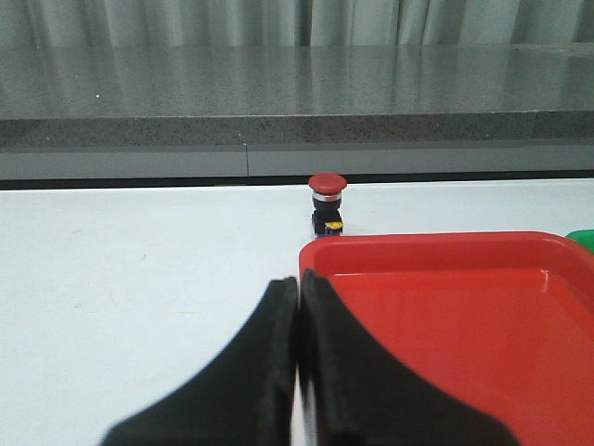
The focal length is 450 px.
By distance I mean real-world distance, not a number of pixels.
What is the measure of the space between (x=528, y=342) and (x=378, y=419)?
35.3 cm

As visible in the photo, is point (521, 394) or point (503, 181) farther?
point (503, 181)

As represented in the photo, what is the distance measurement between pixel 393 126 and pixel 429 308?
279 millimetres

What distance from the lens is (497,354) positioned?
34.7 centimetres

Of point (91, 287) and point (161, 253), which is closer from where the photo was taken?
point (91, 287)

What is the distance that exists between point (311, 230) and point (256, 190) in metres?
0.131

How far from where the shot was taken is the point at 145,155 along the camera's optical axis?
616mm

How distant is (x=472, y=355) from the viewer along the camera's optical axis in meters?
0.346

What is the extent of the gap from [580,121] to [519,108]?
78mm

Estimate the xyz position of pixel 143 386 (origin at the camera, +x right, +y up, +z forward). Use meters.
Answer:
(-0.110, -0.131, 0.326)

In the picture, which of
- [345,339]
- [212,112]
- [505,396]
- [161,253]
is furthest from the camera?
[212,112]

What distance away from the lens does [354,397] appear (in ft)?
0.217

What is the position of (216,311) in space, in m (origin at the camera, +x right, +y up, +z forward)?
(-0.071, -0.095, 0.396)

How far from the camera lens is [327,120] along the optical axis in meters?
0.592

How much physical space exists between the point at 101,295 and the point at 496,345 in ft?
1.116

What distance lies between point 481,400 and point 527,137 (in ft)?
1.341

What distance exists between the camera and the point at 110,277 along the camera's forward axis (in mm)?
443

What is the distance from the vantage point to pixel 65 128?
1.938ft

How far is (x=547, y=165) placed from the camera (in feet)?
2.097

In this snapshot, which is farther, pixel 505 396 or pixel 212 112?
pixel 212 112

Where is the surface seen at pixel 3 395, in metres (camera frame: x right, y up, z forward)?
(-0.207, -0.135, 0.320)

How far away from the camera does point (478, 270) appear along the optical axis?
44.0 centimetres

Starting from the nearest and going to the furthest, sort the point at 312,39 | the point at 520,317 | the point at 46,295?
1. the point at 520,317
2. the point at 46,295
3. the point at 312,39
